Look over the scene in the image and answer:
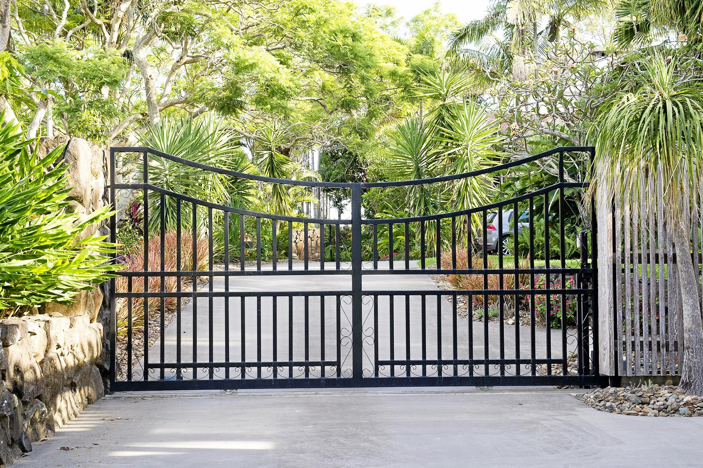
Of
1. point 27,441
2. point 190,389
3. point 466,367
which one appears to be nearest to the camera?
point 27,441

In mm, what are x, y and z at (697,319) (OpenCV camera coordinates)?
(2876, 709, 5758)

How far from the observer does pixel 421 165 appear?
12.8m

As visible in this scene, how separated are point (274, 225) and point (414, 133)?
22.8 ft

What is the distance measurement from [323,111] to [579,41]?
1224 cm

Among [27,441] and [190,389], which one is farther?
[190,389]

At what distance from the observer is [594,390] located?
20.7ft

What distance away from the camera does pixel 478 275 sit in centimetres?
1152

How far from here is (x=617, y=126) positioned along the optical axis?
5.31m

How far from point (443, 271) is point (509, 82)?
179 inches

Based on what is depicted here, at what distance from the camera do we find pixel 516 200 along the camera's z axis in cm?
637

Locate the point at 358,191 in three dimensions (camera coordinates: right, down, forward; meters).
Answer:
(0.06, -0.39, 6.48)

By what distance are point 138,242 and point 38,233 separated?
7.42 m

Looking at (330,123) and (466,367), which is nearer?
(466,367)

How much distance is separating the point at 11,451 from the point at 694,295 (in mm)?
5219

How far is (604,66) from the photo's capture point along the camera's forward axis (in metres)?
9.57

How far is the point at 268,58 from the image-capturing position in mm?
12829

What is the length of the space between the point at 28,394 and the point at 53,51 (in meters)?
8.64

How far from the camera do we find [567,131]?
971cm

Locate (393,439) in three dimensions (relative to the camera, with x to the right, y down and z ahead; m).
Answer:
(0.29, 1.44, 4.85)

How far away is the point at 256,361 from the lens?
772 centimetres

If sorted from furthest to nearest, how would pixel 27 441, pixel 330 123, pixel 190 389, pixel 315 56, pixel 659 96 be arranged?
pixel 330 123 > pixel 315 56 > pixel 190 389 > pixel 659 96 > pixel 27 441

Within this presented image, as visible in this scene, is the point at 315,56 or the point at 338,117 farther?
the point at 338,117
